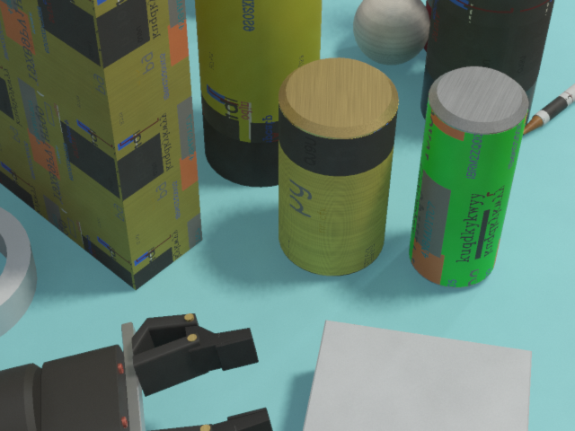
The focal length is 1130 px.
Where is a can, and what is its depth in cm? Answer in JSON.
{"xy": [465, 174], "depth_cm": 60.7}
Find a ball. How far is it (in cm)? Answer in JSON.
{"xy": [391, 30], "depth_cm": 78.5}
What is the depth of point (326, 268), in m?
0.678
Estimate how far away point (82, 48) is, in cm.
55.7
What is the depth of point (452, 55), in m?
0.723
